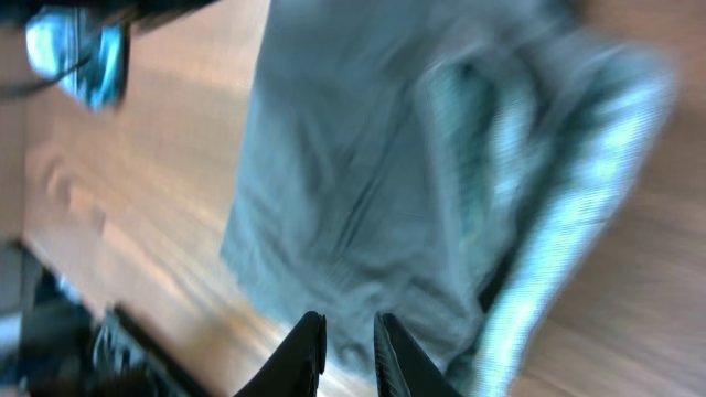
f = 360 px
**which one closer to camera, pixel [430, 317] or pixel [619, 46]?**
pixel [619, 46]

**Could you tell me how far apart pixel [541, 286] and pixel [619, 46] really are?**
approx. 5.8 in

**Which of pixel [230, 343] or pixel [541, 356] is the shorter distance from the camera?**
pixel [541, 356]

